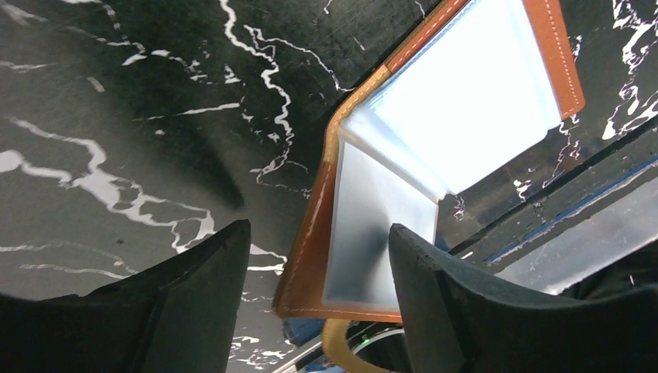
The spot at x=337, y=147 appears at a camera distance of 0.127 m.
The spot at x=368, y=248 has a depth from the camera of 0.141 m.
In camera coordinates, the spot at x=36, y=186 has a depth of 0.106 m.
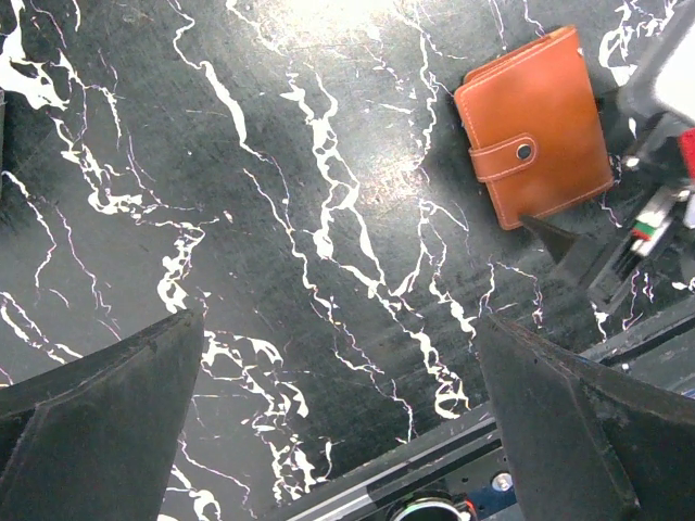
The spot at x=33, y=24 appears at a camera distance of 0.248 m.
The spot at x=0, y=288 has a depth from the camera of 0.295 m.
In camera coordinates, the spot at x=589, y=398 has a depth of 0.083 m.
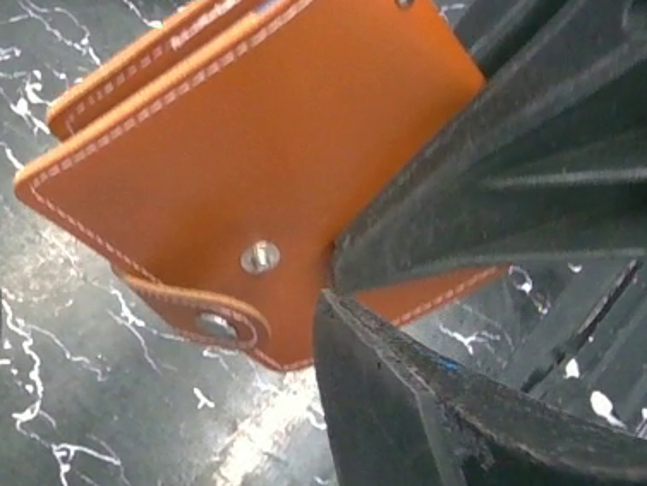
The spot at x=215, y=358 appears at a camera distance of 0.460 m.
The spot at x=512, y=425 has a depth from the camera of 0.085 m.
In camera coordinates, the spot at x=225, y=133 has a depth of 0.134 m.
